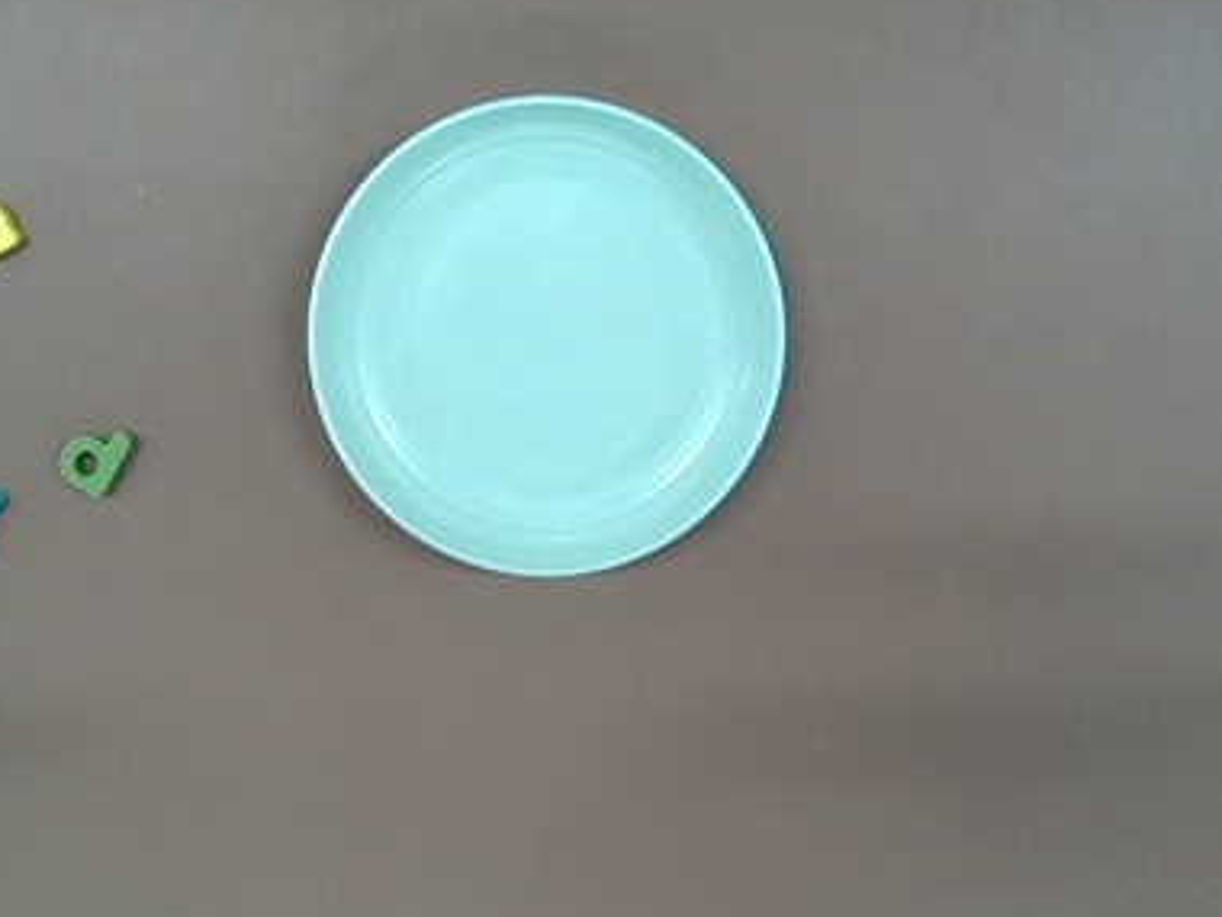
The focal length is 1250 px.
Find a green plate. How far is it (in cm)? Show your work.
Pixel: (551, 339)
Edges: (307, 337), (786, 337)
Apparent size = 786 - 307 = 479 px
True size ~ 20.0 cm
Depth = focal length * true size / apparent size = 1250 * 20.0 / 479 = 52.2 cm
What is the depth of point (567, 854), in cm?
60.2
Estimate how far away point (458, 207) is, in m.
0.523
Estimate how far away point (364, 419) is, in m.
0.536
